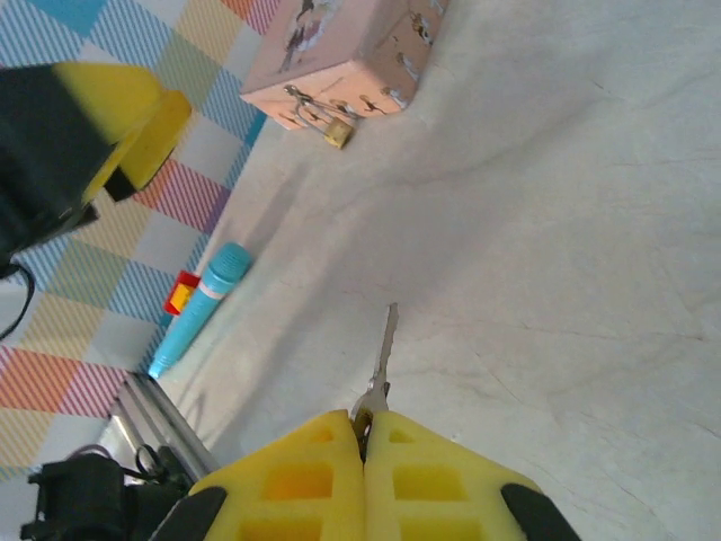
Question: Does the spot at pixel (549, 218) appear closer to the camera than the spot at pixel (684, 211) in this picture? (Y/N)
Answer: N

Question: Does the spot at pixel (32, 326) appear closer to the camera than the spot at pixel (628, 149) in this picture? (Y/N)
Answer: N

Question: Does the spot at pixel (419, 117) appear closer to the camera than the spot at pixel (450, 356) in this picture? (Y/N)
Answer: N

